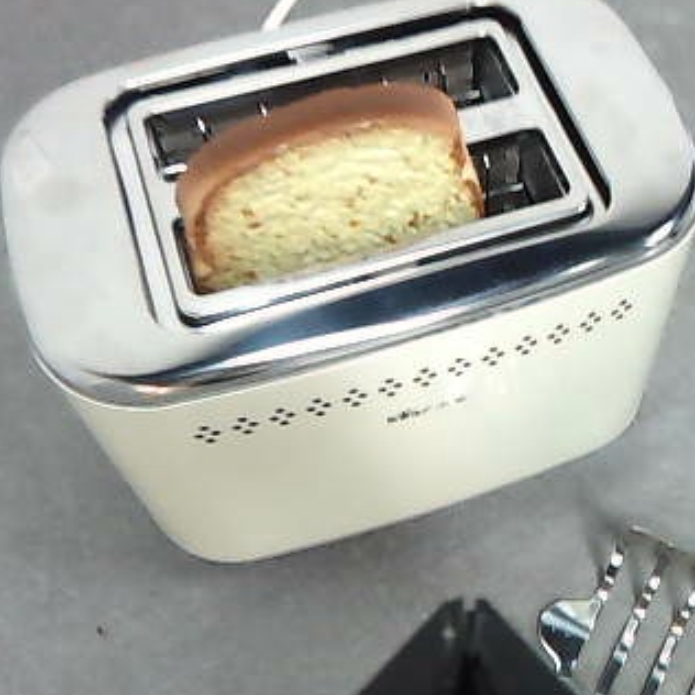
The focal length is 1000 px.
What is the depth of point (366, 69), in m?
0.389
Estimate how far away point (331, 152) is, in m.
0.321
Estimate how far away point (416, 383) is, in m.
0.358
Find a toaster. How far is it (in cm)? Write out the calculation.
Location: (280, 416)
Edge pixels: (72, 408), (663, 85)
Size in pixels = √((663 - 72)² + (408 - 85)²) = 674 px
Physical size ≈ 24.1 cm
Depth = focal length × physical size / size in pixels = 1000 × 24.1 / 674 = 35.8 cm
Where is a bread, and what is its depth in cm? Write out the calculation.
Location: (348, 174)
Edge pixels: (185, 224), (462, 137)
Size in pixels = √((462 - 185)² + (224 - 137)²) = 290 px
Physical size ≈ 9.8 cm
Depth = focal length × physical size / size in pixels = 1000 × 9.8 / 290 = 33.8 cm
